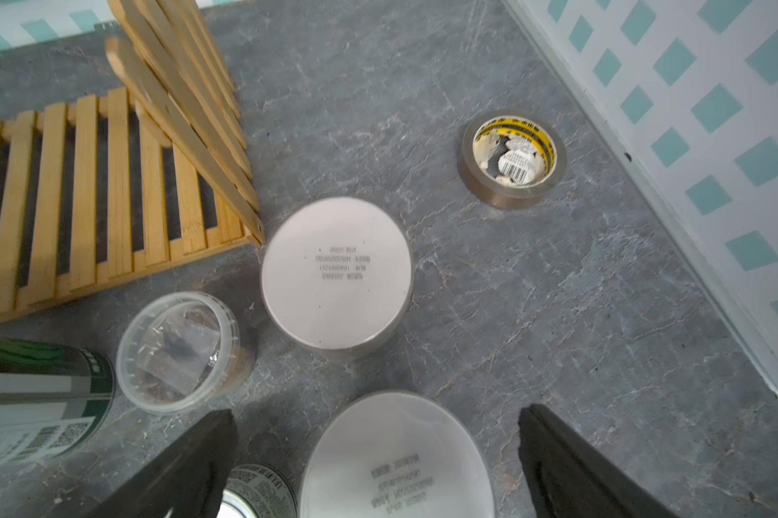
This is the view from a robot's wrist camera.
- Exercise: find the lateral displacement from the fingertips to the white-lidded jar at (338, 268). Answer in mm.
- Left 22 mm.
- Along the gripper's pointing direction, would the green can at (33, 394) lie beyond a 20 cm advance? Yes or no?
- No.
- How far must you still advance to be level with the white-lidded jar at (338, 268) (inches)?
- ~3.4 in.
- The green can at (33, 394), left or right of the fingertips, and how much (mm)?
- Left 209 mm.
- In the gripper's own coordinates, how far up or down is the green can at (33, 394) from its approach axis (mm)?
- Down 61 mm.
